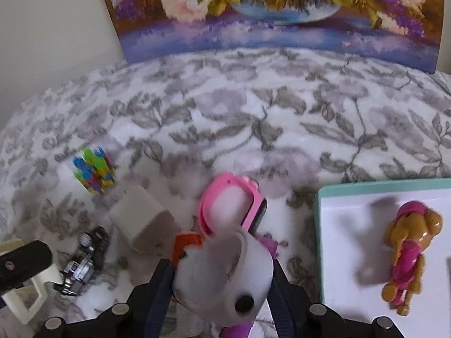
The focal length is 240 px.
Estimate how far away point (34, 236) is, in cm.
23.2
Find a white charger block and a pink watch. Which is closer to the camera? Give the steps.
White charger block: pixel (143, 224), depth ≈ 17.6 cm
Pink watch: pixel (231, 205), depth ≈ 19.8 cm
Compare the depths: 17.6 < 19.8
Answer: white charger block
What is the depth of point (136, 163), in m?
0.246
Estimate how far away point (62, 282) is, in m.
0.156
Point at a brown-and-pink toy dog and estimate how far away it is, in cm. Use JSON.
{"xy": [411, 254], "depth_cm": 10.9}
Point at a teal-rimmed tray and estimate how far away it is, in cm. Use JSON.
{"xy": [321, 239], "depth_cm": 13.8}
